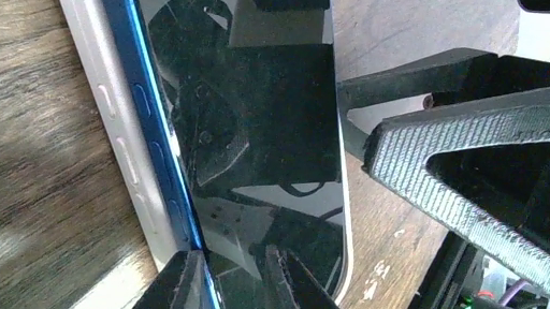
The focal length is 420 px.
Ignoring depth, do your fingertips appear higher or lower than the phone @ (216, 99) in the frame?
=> The fingertips are lower in the frame.
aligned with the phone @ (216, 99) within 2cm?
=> no
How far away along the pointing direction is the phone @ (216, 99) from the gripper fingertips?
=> 0.013m or so.
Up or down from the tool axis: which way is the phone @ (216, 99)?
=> Shift up.
